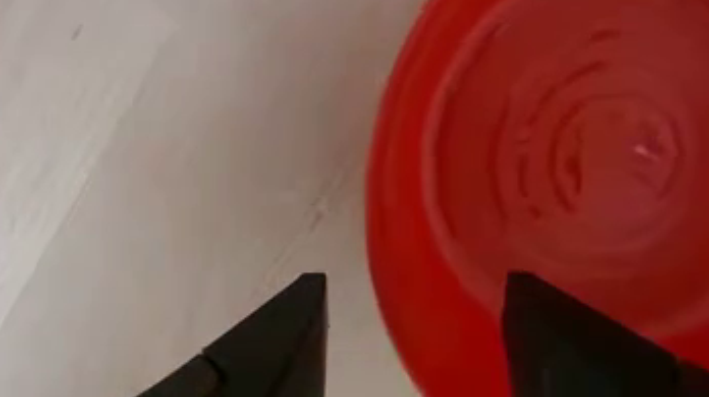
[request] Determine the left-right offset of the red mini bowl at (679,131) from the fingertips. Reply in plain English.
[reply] Should be 6.8 cm to the right.
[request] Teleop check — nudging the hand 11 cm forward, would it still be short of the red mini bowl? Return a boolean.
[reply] False
